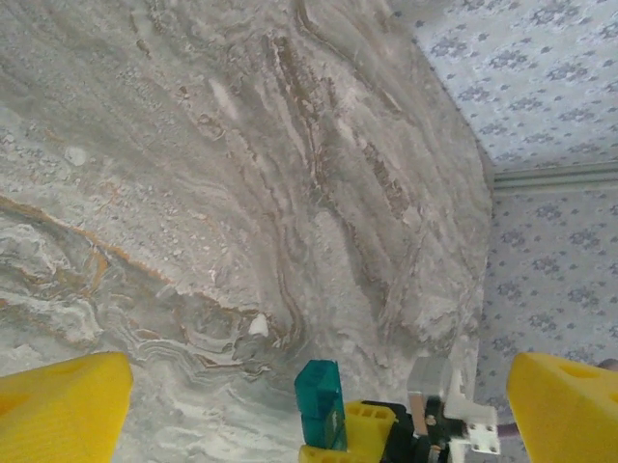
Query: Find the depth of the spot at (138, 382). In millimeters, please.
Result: 234
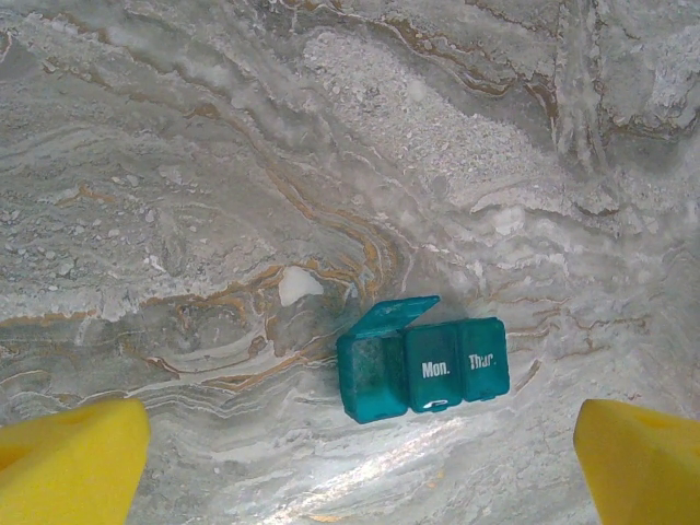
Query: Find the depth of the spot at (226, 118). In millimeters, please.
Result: 200
